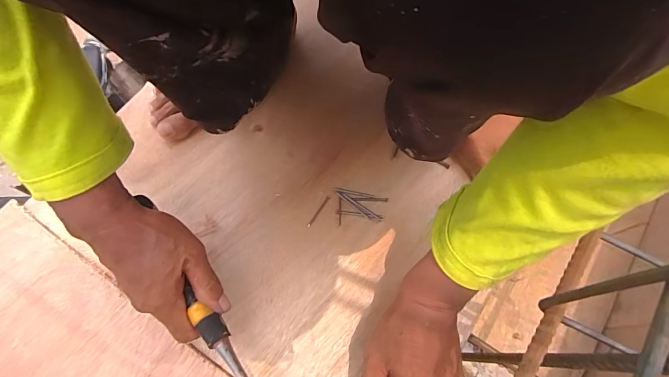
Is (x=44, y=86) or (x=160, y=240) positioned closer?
(x=44, y=86)

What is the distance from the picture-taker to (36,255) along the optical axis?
395 millimetres

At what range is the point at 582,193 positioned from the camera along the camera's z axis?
0.712ft

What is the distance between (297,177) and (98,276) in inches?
9.38

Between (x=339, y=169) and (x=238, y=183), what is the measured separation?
0.119m

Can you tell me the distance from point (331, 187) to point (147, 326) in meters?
0.243

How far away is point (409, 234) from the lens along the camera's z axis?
16.50 inches

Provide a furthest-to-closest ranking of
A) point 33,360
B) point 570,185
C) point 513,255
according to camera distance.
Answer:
point 33,360 → point 513,255 → point 570,185

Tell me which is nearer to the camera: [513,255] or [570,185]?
[570,185]

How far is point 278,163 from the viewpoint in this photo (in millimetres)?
452

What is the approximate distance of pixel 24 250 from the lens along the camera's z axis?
396mm

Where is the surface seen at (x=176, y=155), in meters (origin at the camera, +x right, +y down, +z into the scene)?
(-0.192, -0.039, 0.454)

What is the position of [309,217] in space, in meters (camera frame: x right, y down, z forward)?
(-0.029, 0.033, 0.424)

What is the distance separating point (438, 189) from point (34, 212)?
0.464 metres

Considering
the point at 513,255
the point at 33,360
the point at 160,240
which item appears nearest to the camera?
the point at 513,255

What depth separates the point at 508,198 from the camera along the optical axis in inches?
9.70

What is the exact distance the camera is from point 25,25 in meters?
0.225

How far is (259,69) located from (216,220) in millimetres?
172

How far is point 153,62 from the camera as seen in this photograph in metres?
0.231

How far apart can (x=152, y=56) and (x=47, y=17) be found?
8.0 centimetres

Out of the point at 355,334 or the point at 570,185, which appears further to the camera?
the point at 355,334

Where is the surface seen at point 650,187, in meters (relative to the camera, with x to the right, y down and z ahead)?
(0.160, 0.000, 0.200)

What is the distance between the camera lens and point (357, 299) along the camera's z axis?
0.391 meters
